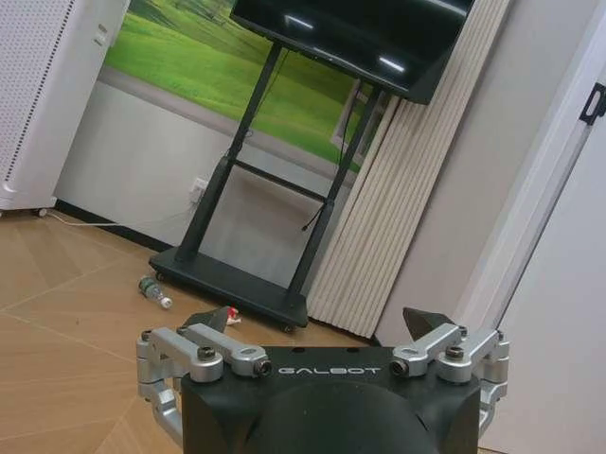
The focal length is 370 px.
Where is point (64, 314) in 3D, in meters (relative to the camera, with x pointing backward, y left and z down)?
(-0.993, 0.633, 0.230)

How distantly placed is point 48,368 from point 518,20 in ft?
7.23

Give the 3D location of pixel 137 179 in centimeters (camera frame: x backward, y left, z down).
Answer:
(-188.6, 82.4, -25.8)

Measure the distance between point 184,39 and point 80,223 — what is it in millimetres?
1051

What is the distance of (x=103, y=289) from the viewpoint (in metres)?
1.24

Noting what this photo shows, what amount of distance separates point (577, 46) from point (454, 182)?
2.100ft

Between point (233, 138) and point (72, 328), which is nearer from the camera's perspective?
point (72, 328)

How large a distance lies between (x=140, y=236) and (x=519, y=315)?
5.583 ft

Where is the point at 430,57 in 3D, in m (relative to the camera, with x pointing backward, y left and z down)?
(-1.629, -0.579, -0.764)

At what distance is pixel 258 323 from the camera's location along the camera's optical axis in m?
1.52

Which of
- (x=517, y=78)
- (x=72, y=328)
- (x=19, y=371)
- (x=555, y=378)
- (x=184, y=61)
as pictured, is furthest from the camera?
(x=184, y=61)

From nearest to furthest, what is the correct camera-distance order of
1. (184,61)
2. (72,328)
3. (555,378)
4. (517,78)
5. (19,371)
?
(19,371) < (72,328) < (555,378) < (517,78) < (184,61)

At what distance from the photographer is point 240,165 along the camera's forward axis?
1611 millimetres

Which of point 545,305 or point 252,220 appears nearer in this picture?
point 545,305

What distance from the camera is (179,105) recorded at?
185.7 cm

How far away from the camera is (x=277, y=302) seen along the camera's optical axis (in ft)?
5.33

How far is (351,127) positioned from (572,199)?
1054 millimetres

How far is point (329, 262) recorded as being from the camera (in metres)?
1.82

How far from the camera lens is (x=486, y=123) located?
1.63 m

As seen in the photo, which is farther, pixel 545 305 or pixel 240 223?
pixel 240 223

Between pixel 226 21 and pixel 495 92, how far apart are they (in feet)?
4.32

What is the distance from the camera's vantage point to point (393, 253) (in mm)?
1826

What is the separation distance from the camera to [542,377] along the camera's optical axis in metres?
1.12
